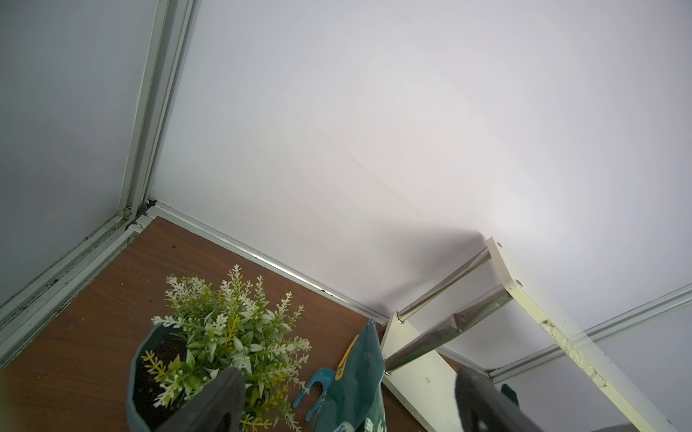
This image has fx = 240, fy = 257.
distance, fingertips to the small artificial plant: 16.3 cm.
